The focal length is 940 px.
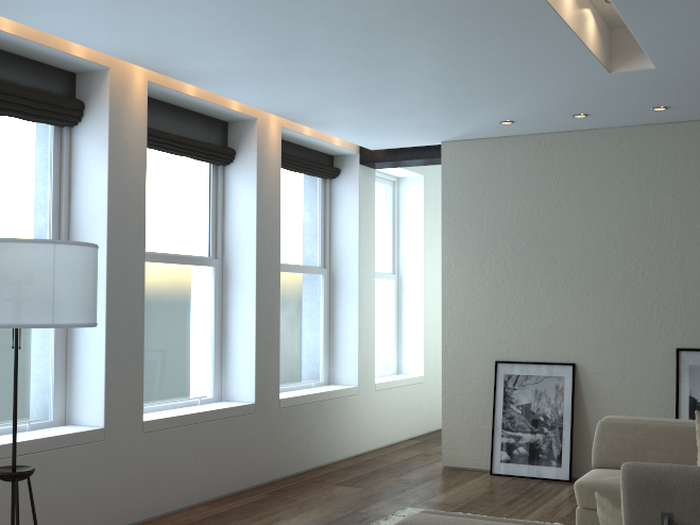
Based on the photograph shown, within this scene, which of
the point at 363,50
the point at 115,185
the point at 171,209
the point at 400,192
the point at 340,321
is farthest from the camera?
the point at 400,192

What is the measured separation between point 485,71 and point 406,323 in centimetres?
526

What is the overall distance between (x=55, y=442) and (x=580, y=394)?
454 cm

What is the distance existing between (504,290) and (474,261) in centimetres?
38

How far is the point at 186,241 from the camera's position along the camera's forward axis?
7417 mm

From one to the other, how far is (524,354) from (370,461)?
70.9 inches

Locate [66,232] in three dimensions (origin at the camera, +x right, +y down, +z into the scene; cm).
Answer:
(-187, -20, 613)

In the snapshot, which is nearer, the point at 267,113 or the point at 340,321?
the point at 267,113

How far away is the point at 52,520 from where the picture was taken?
5517 mm

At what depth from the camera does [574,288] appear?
821 cm

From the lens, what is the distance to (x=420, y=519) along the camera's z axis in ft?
11.1

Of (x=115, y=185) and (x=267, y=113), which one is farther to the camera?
(x=267, y=113)

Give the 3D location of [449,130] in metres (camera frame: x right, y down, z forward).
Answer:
(0.86, -1.15, 8.24)

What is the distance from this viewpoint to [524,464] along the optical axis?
26.8 feet

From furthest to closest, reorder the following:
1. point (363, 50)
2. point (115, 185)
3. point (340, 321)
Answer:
point (340, 321)
point (115, 185)
point (363, 50)

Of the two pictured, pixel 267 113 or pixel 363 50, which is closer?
pixel 363 50

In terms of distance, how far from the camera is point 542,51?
18.8 feet

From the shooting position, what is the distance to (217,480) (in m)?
7.09

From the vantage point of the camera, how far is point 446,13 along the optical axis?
4982 millimetres

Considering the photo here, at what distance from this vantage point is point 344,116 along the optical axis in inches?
300

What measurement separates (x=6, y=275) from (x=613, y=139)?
5.77m

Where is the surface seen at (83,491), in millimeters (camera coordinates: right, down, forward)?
(-1652, 1419, 5762)

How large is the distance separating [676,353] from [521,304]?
4.39 feet
